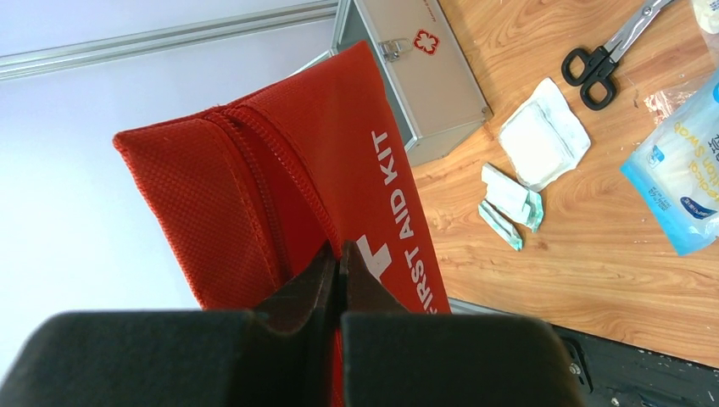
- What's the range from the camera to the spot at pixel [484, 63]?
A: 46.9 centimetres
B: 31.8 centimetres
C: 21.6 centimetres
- A: 46.9 centimetres
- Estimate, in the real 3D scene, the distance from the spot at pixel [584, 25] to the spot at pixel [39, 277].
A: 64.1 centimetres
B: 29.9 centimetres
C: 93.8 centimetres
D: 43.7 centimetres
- C: 93.8 centimetres
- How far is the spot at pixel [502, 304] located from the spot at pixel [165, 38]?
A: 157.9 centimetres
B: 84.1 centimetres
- B: 84.1 centimetres
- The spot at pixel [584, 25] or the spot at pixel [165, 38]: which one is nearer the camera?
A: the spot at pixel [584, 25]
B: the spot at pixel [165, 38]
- A: the spot at pixel [584, 25]
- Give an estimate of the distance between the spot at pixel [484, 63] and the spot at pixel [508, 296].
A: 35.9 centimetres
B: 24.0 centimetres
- A: 35.9 centimetres
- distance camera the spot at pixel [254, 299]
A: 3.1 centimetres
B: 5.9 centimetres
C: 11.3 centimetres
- C: 11.3 centimetres
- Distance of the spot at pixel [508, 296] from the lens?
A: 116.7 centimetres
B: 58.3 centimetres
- B: 58.3 centimetres
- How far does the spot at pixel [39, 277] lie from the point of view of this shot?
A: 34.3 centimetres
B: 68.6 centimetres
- B: 68.6 centimetres
